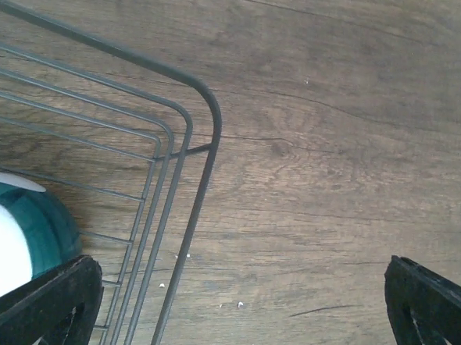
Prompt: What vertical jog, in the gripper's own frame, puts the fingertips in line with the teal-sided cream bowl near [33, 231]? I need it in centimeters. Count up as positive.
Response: -2.6

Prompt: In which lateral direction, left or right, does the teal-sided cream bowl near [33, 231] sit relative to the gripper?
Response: left

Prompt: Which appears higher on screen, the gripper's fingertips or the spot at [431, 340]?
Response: The gripper's fingertips.

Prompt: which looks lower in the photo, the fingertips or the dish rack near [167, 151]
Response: The fingertips.

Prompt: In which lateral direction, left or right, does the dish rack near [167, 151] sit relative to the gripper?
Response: left

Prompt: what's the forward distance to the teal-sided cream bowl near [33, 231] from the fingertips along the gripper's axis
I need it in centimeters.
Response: 5.5

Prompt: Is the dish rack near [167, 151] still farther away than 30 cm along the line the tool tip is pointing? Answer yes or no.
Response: No.

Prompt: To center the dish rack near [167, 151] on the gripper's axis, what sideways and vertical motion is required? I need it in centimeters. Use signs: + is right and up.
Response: [-6.0, -2.2]

